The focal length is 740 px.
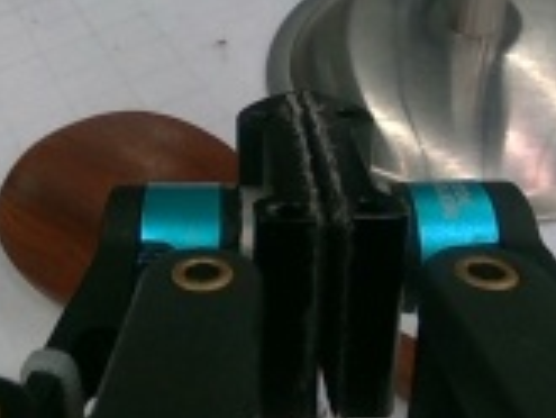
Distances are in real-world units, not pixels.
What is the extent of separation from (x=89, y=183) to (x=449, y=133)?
0.389 ft

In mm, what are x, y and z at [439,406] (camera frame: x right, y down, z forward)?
(15, 18, 71)

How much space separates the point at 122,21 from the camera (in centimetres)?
30.7

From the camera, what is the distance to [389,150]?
0.798 feet

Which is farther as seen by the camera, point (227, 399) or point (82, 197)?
point (82, 197)

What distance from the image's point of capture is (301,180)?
82 mm

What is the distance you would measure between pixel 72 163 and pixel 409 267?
17.9 centimetres

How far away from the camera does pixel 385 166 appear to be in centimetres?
23.9

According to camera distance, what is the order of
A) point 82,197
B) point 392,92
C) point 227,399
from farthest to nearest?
1. point 392,92
2. point 82,197
3. point 227,399

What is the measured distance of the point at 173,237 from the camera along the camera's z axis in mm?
77

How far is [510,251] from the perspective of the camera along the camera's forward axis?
76 millimetres

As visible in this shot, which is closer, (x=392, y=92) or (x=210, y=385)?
(x=210, y=385)

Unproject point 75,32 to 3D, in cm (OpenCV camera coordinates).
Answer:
(-8.7, -7.6, 30.4)

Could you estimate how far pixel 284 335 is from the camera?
79 millimetres

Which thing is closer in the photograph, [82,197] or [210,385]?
[210,385]

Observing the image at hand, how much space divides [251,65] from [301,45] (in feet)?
0.070

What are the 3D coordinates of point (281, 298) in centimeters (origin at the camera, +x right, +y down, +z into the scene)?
(0.0, 0.9, 7.9)

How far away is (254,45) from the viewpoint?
289 mm

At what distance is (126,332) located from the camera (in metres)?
0.059

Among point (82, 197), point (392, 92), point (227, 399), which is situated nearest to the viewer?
point (227, 399)

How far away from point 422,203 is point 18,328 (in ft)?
0.542
